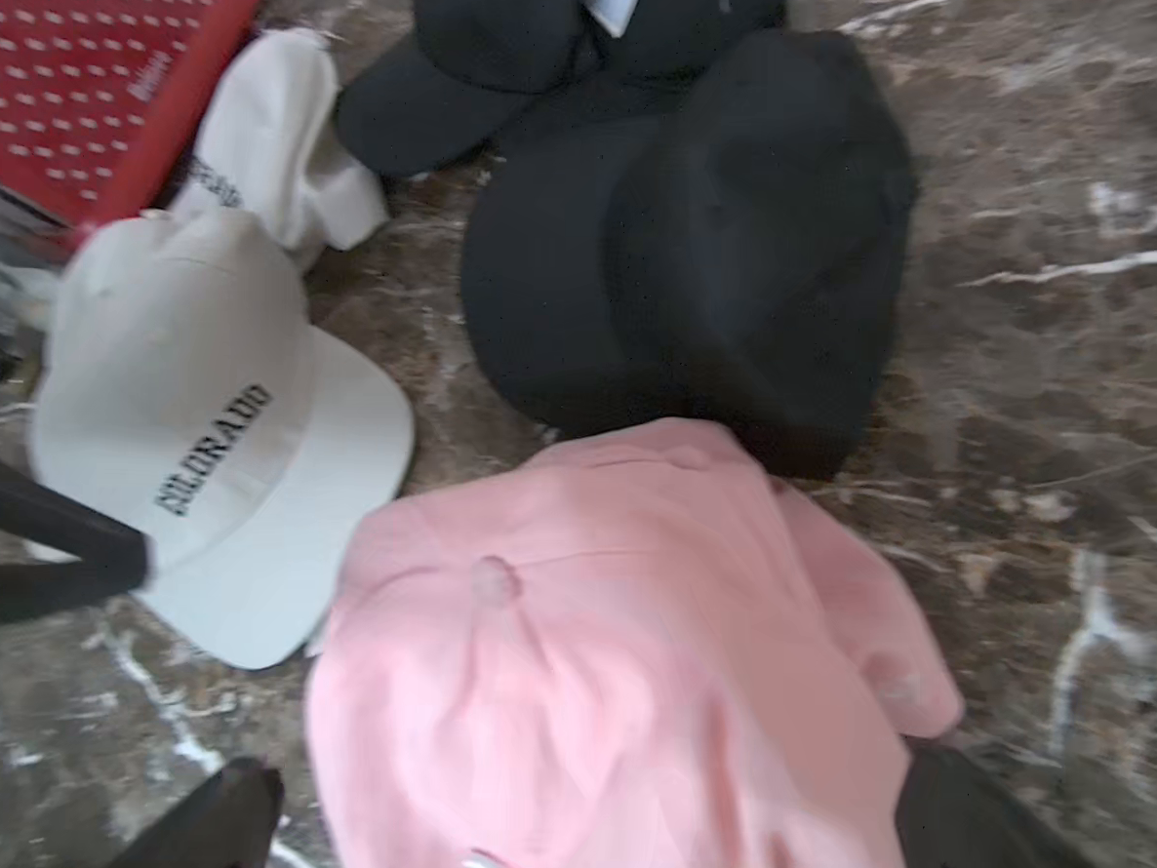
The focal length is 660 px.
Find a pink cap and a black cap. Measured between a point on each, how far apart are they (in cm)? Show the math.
Pink cap: at (625, 674), depth ≈ 19.0 cm
Black cap: at (684, 252), depth ≈ 25.6 cm
Offset across the image ≈ 13.2 cm
Depth offset = 25.6 - 19.0 = 6.6 cm
Distance = √(offset across the image² + depth offset²) = √(13.2² + 6.6²) = 14.8 cm
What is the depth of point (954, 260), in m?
0.304
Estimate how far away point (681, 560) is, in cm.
19.5
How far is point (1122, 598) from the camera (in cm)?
23.8
